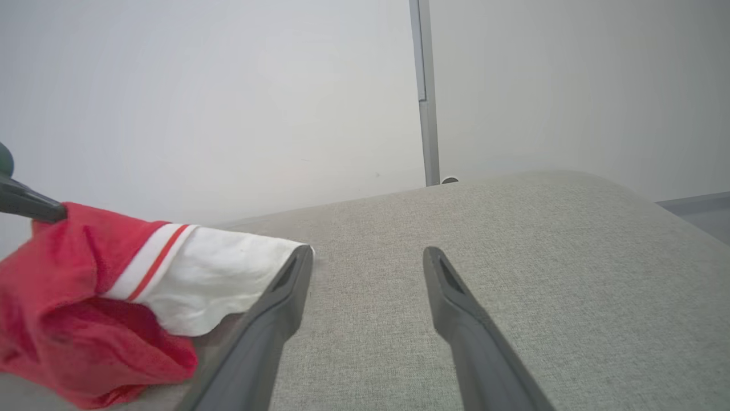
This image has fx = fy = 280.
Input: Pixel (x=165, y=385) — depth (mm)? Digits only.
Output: 199
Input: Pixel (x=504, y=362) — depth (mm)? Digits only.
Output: 61
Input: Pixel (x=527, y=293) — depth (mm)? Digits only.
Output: 217
